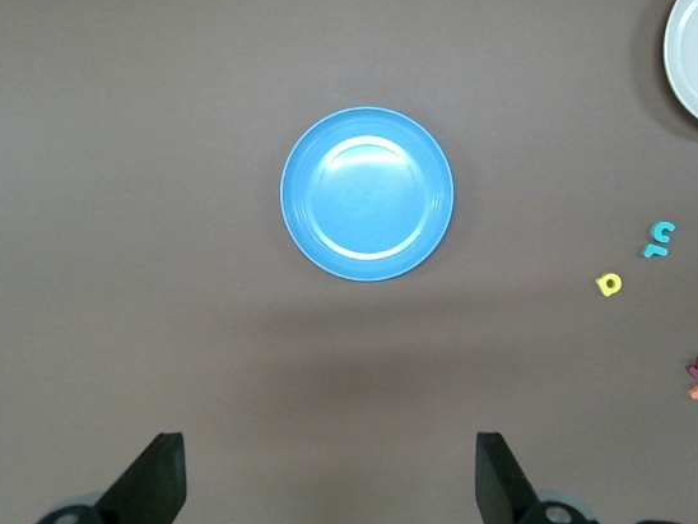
forward distance from the jaw tips along the approach axis to the blue plate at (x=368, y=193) (centimetres):
42.8
required lateral move for the blue plate:
right
Wrist-cam up/down from the gripper axis toward the blue plate:
up
